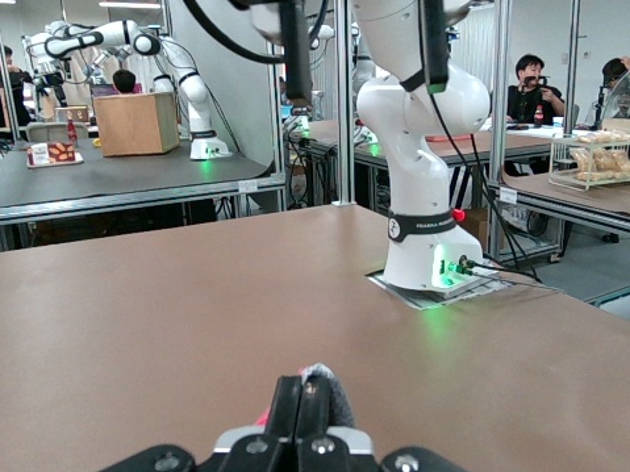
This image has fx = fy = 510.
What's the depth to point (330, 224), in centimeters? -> ~146 cm
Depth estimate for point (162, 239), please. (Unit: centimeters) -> ~136 cm
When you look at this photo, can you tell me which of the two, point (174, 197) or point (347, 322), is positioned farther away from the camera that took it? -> Point (174, 197)
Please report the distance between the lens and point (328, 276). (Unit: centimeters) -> ~106 cm
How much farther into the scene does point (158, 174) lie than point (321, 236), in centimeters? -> ~95 cm
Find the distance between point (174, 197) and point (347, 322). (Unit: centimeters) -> ~137 cm
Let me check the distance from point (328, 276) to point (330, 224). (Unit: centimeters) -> ~41 cm
